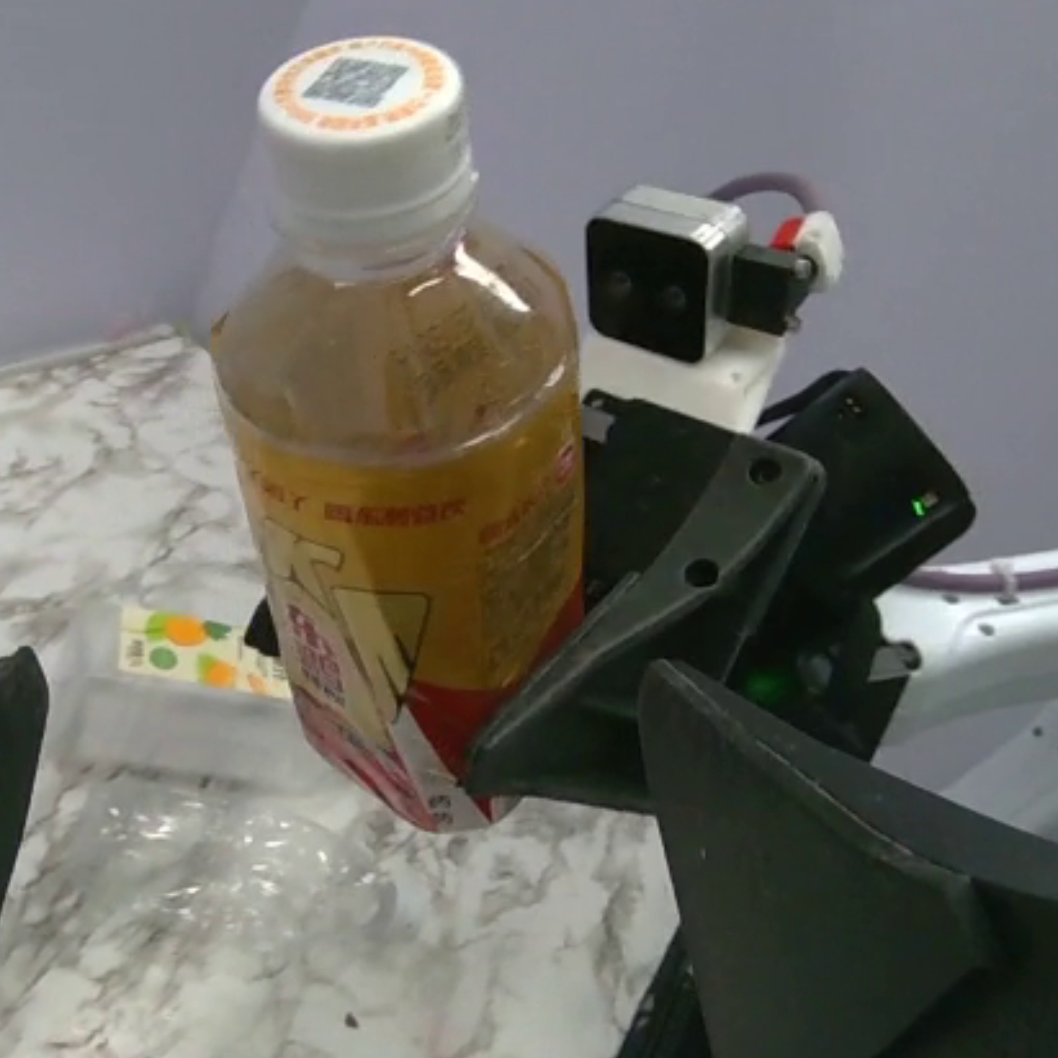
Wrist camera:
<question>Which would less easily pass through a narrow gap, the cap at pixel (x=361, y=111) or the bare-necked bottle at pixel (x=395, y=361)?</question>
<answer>the bare-necked bottle</answer>
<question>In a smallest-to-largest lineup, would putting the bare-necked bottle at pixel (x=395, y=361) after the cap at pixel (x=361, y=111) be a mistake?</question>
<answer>no</answer>
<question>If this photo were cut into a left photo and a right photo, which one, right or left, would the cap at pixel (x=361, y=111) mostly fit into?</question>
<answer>left</answer>
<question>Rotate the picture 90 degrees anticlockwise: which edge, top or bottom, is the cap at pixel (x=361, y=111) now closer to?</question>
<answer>bottom</answer>
